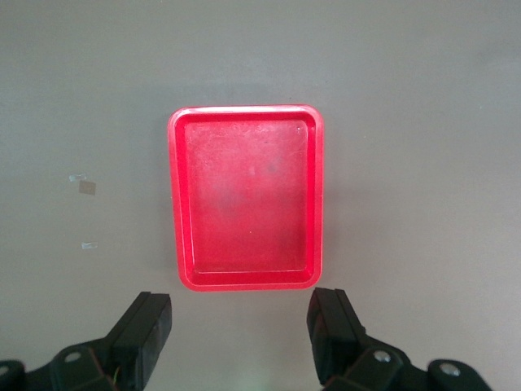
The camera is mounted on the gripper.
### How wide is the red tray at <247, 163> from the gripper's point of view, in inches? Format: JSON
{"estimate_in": 10.3}

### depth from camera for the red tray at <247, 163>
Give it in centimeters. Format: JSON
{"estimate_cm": 56.7}

